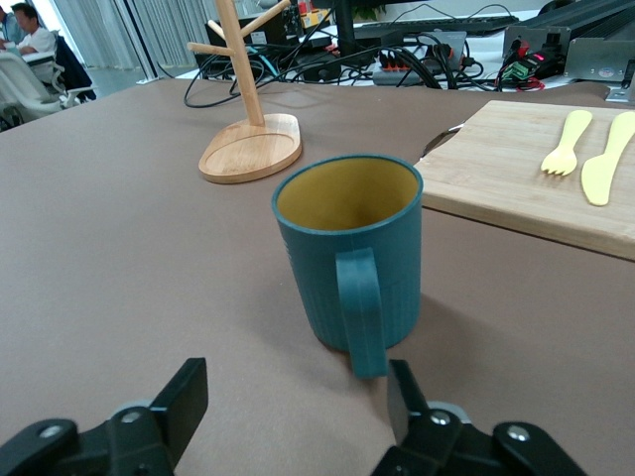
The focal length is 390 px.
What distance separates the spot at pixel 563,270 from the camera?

26.3 centimetres

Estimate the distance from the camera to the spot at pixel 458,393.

20.6 centimetres

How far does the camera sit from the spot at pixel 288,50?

91.8 centimetres

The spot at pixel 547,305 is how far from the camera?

24.2 centimetres

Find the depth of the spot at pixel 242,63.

54.2 centimetres

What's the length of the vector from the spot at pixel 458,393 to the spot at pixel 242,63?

50.9 centimetres

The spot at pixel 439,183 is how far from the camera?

35.1 centimetres

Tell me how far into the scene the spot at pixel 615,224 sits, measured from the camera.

26.7 centimetres

